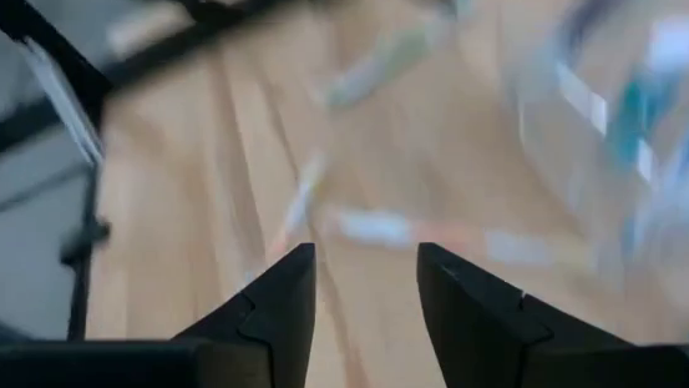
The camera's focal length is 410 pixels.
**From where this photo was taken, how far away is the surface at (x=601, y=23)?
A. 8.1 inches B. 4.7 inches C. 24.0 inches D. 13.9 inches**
D. 13.9 inches

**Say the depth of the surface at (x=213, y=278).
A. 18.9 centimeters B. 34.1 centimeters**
B. 34.1 centimeters

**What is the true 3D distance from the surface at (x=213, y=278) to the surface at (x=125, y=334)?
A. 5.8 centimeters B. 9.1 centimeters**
B. 9.1 centimeters

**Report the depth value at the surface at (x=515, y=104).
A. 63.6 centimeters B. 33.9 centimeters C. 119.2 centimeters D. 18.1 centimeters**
B. 33.9 centimeters

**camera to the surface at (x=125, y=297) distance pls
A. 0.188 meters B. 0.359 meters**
B. 0.359 meters

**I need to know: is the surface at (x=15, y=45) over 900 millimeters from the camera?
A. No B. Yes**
A. No

